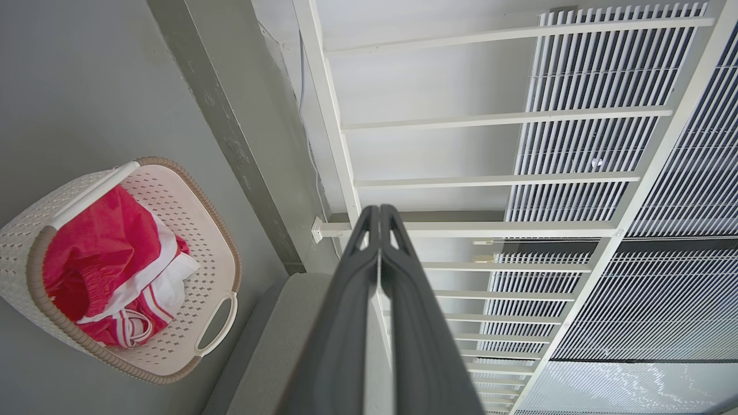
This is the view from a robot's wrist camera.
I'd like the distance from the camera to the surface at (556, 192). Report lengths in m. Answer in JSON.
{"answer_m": 0.867}
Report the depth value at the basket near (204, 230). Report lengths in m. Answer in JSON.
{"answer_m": 0.483}
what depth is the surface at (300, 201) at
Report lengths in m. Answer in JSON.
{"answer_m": 0.938}
